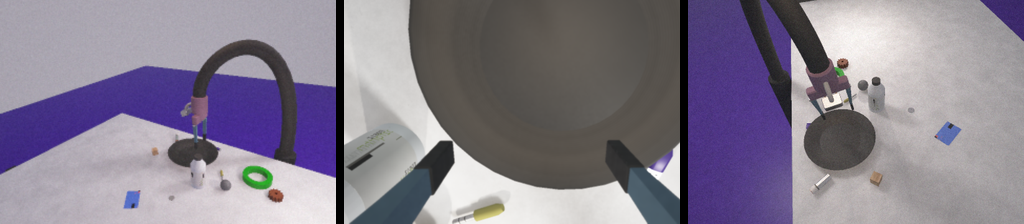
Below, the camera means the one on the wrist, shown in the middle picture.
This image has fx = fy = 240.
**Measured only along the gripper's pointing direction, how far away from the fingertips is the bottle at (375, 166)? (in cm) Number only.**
4.4

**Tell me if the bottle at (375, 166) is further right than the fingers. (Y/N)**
N

